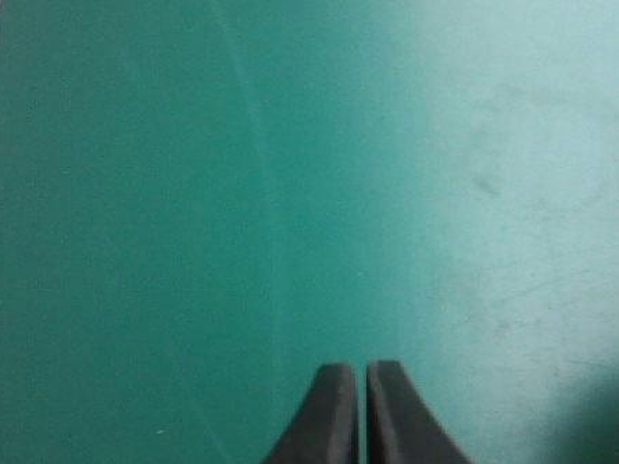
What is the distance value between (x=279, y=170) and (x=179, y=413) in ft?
0.435

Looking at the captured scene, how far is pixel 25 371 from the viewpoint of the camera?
0.358 meters

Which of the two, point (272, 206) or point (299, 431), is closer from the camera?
point (299, 431)

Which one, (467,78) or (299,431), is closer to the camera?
(299,431)

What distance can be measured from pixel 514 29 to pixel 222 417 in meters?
0.254

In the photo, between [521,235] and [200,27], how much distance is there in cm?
21.9

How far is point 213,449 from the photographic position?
32.9 centimetres

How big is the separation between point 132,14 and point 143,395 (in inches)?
8.76

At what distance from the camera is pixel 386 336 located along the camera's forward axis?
33.0cm

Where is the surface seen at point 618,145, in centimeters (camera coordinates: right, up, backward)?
(15.6, 4.4, -34.0)

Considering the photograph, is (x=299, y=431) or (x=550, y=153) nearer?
(x=299, y=431)

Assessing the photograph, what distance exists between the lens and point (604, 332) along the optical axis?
0.314m

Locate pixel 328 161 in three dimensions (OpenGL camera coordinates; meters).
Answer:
(0.010, 0.037, -0.364)

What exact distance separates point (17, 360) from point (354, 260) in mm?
178

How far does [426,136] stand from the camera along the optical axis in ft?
1.178

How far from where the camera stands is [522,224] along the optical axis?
336 mm

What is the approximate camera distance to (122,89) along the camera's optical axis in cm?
40.1

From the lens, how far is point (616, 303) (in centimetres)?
31.7

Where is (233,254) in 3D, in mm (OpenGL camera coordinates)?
(-39, -12, -357)

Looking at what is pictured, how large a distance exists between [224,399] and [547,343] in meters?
0.156

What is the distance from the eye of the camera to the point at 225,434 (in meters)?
0.330
